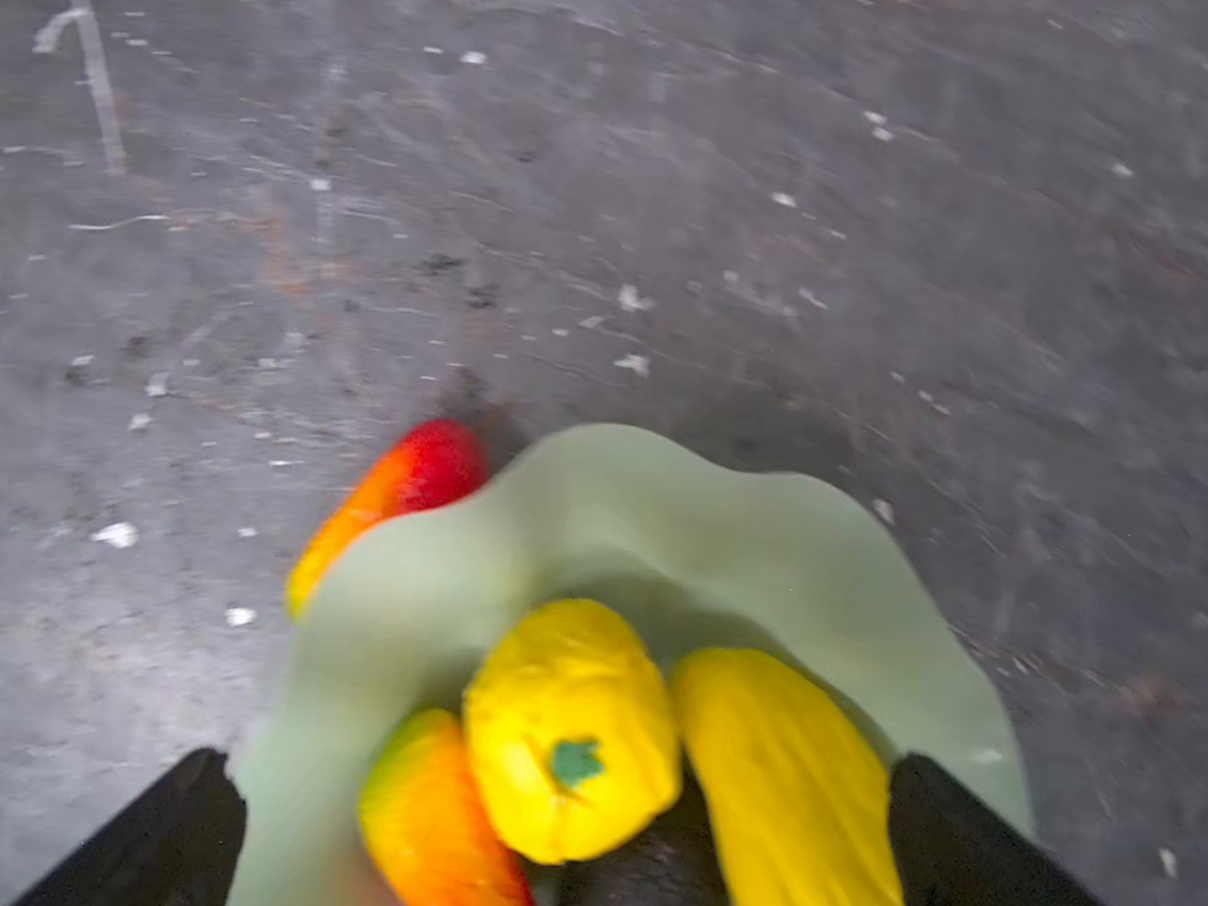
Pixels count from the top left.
How wide is the yellow fruit near <567, 702>, so I know how far to open the claw? Answer: 5.8 cm
The bowl near <726, 557> and the yellow fruit near <567, 702>: distance? Answer: 6.7 cm
Tell me: the yellow fruit near <567, 702> or the bowl, which is nearer the camera? Answer: The yellow fruit
